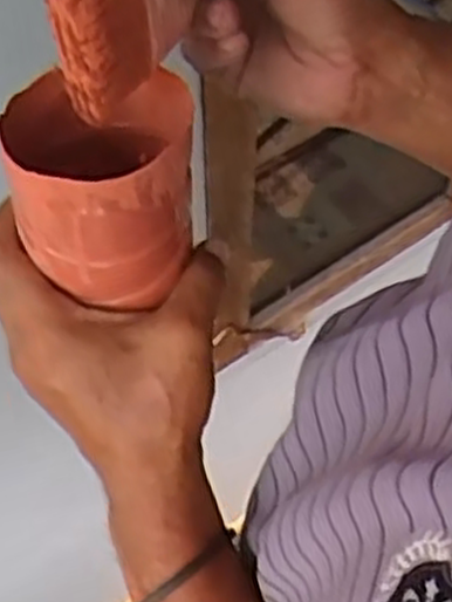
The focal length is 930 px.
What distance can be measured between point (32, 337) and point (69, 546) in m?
1.193

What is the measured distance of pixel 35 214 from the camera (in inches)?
15.39

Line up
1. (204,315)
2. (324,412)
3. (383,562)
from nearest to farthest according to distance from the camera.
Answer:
(383,562), (324,412), (204,315)

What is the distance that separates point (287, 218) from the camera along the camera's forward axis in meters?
2.471

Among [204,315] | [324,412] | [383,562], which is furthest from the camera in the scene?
[204,315]

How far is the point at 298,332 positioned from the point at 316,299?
5.5cm

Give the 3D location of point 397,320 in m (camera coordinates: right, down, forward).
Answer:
(0.062, 0.007, 0.345)

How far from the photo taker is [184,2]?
0.416m

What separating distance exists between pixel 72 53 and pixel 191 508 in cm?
20.3

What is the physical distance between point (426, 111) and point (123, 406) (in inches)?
8.17

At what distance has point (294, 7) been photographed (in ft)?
1.433

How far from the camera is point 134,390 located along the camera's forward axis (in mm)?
416

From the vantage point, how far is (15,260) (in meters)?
0.419

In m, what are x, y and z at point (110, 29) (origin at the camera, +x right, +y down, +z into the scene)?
(-0.045, -0.106, 0.358)

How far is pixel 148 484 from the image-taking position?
0.417 meters

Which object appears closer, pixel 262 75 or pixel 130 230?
pixel 130 230

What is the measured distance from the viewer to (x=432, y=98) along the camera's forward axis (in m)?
0.460

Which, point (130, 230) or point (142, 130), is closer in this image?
point (130, 230)

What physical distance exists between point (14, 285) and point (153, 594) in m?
0.147

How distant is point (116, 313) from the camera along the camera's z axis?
1.403ft

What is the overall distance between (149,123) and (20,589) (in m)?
1.271

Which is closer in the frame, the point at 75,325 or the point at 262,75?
the point at 75,325

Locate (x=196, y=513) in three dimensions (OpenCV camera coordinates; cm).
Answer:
(-1.4, 9.4, 41.7)
